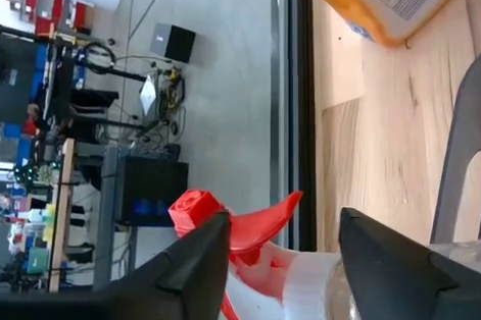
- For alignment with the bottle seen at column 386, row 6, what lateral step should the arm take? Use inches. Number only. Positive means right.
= +2.6
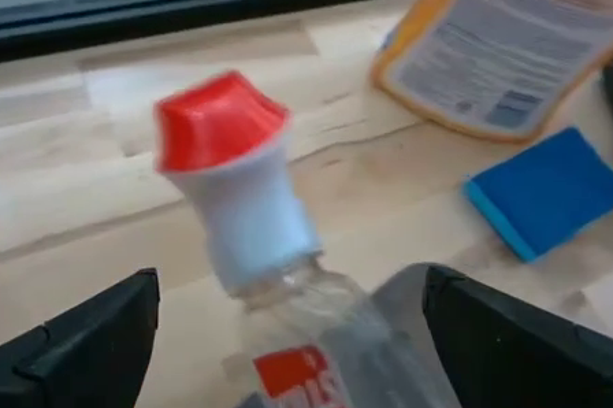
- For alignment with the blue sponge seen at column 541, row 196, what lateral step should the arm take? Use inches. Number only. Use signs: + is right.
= +7.0
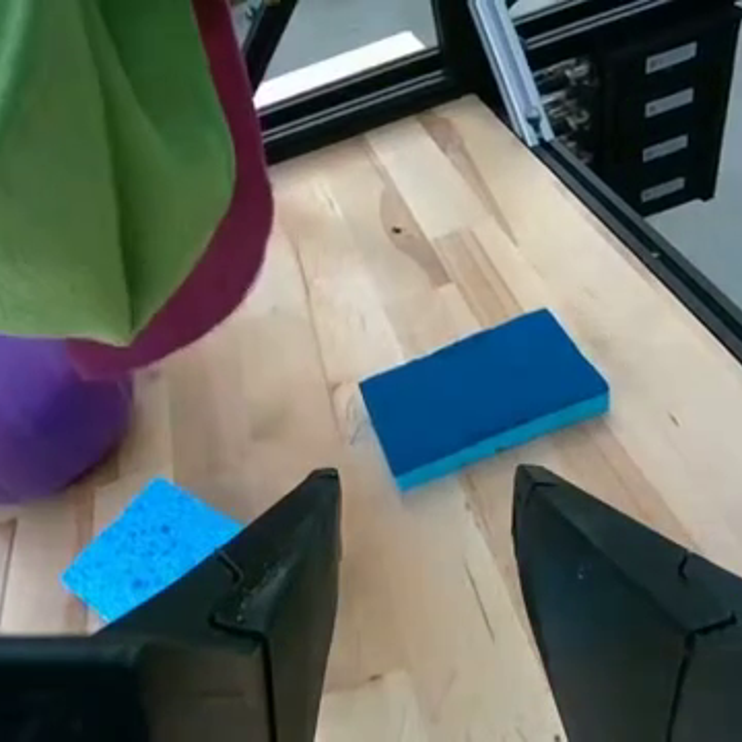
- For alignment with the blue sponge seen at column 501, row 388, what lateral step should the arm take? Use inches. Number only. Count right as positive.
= +2.0
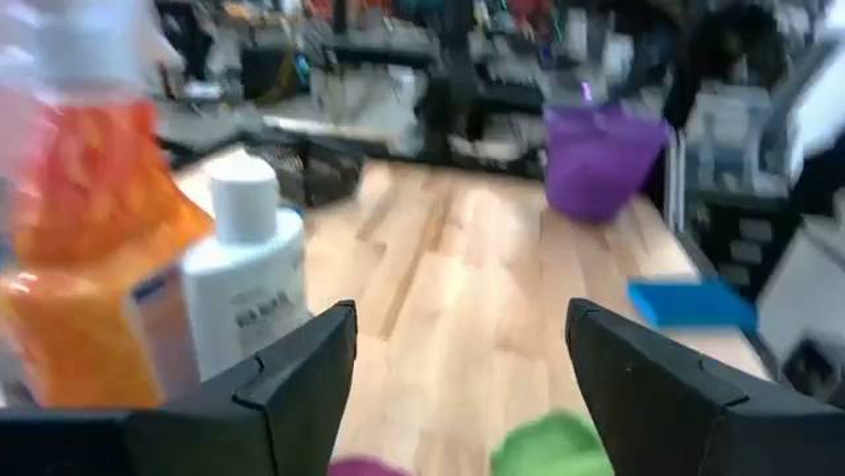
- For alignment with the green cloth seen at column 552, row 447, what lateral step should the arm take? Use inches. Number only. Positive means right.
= +2.7
